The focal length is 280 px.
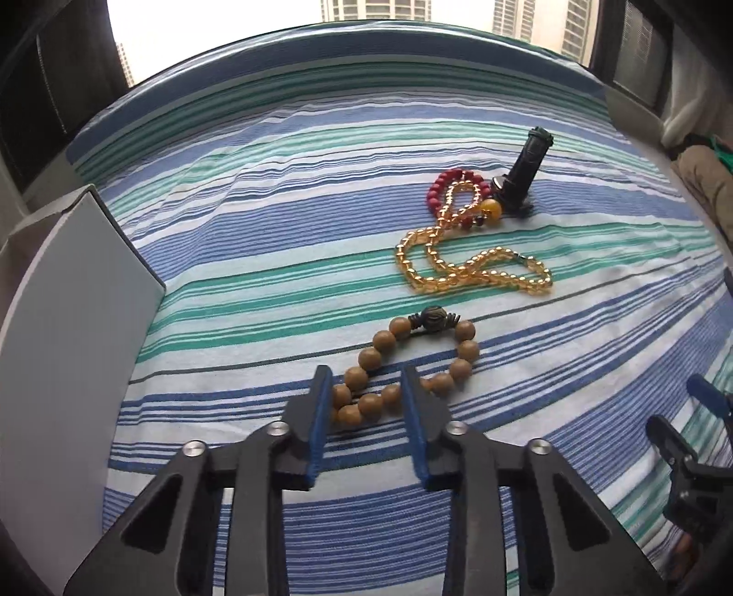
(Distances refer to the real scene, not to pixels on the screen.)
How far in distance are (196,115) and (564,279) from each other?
21.31 inches

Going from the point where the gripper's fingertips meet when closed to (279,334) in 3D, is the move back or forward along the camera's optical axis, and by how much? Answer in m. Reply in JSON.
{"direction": "forward", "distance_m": 0.021}

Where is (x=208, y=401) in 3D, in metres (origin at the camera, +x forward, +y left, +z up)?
(0.130, 0.084, -0.053)

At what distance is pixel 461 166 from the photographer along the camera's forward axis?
23.5 centimetres

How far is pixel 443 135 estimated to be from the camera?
274 mm

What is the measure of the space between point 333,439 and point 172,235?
0.214 meters

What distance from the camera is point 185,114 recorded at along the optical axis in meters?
0.323

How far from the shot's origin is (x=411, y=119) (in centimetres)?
29.8

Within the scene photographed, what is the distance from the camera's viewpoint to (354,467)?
4.49 inches

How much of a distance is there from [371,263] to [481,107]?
0.379m

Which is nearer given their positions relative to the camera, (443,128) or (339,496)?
(339,496)

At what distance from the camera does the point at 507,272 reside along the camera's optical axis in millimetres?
168

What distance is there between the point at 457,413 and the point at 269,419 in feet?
0.303

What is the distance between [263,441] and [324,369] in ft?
0.163

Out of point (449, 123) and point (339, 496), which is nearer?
point (339, 496)

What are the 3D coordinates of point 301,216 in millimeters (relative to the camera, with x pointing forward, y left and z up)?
(202, 47, 65)

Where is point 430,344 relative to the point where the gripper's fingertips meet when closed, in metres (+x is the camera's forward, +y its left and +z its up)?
(0.014, -0.035, 0.013)

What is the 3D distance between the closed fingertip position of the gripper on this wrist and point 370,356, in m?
0.011

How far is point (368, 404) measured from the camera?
12.1 cm

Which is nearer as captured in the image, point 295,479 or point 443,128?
point 295,479

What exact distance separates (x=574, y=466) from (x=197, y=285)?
10.14 inches

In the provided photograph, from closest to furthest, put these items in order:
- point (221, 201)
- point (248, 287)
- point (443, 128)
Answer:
1. point (248, 287)
2. point (221, 201)
3. point (443, 128)

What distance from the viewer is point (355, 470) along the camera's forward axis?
11.3 cm

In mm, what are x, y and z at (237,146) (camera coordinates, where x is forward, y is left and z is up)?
(284, 155, 192)

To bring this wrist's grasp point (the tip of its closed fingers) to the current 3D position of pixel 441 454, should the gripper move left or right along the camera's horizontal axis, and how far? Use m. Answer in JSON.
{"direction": "right", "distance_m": 0.023}

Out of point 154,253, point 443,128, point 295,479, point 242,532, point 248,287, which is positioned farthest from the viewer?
point 443,128

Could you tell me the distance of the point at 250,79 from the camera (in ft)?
1.041
